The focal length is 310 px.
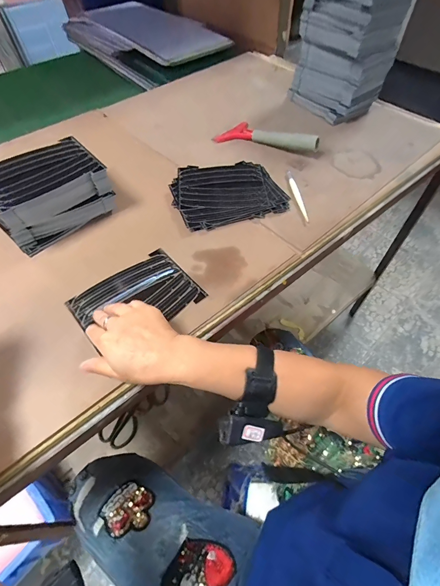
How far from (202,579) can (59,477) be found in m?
0.639

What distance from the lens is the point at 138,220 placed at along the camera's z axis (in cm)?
53.1

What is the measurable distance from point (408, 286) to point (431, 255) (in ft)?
0.619

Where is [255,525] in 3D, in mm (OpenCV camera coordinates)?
(56, 370, 486)

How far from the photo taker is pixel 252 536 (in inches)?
18.35

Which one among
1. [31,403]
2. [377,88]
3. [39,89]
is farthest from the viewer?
[39,89]

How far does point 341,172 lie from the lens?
593mm

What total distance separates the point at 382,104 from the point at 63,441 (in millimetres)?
883

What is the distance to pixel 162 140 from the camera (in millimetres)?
656

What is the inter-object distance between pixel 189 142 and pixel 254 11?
69.4 centimetres

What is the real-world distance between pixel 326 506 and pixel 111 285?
1.240ft

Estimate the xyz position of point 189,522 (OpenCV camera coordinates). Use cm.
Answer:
(-4.7, 35.3, 47.0)

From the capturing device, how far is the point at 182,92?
73.2 cm

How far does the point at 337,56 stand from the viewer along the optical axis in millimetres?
613

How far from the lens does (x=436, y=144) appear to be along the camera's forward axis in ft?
1.983

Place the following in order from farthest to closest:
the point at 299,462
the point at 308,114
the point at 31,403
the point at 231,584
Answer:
the point at 308,114
the point at 299,462
the point at 231,584
the point at 31,403

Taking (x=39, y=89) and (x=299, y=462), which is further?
(x=39, y=89)

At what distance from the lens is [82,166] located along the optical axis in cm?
46.6

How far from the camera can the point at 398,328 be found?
47.04 inches

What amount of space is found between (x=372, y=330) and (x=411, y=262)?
1.264 feet

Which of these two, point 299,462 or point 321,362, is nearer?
point 321,362

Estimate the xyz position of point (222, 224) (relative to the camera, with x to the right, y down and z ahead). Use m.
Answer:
(0.005, -0.114, 0.510)

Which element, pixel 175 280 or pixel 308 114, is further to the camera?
pixel 308 114
